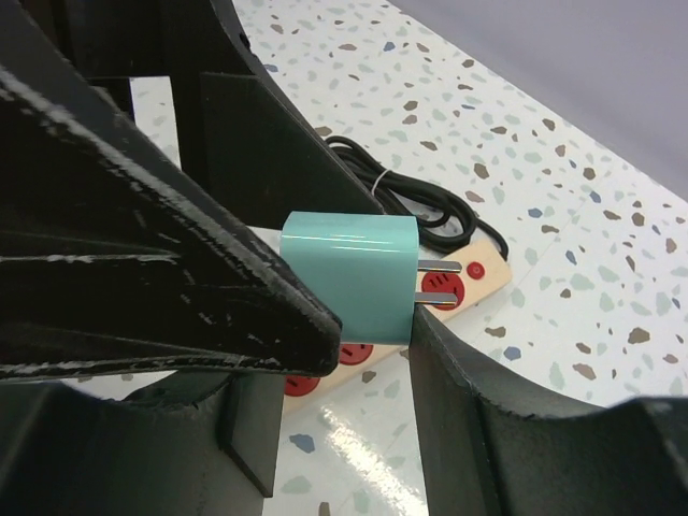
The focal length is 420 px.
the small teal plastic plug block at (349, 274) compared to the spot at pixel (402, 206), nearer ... the small teal plastic plug block at (349, 274)
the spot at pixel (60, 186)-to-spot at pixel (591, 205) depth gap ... 15.3 in
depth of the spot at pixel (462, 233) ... 14.9 in
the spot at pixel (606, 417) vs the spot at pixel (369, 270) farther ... the spot at pixel (369, 270)
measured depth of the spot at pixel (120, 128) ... 2.6 in
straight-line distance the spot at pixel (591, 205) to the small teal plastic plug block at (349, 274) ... 16.5 in
